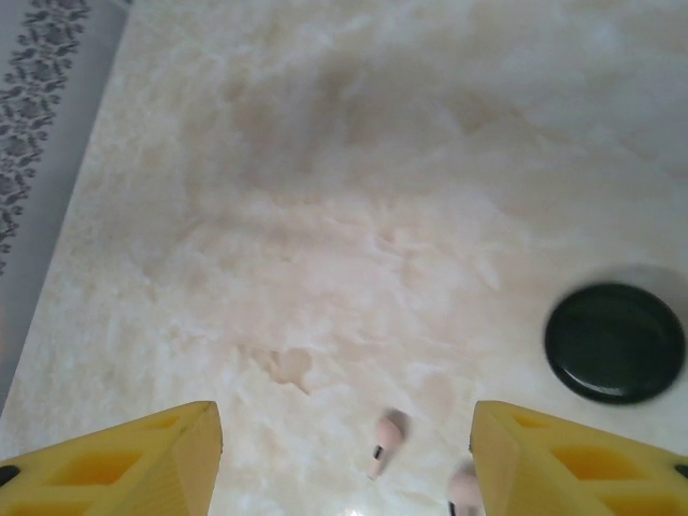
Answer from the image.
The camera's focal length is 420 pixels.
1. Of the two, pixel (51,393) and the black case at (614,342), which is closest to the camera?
black case at (614,342)
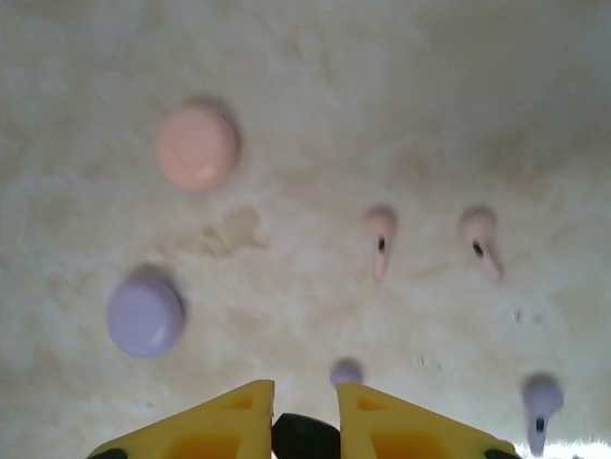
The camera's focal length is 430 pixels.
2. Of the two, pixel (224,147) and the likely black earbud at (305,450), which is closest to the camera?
likely black earbud at (305,450)
